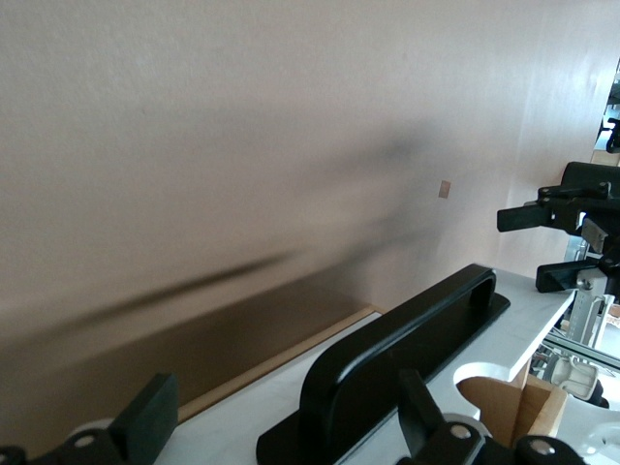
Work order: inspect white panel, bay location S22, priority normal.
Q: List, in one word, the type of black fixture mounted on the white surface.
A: Handle
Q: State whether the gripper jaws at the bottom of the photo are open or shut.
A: Spread open
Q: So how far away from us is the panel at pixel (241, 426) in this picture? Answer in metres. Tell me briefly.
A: It's 0.167m away.
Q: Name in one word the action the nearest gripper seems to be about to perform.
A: Grasping
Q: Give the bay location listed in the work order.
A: S22
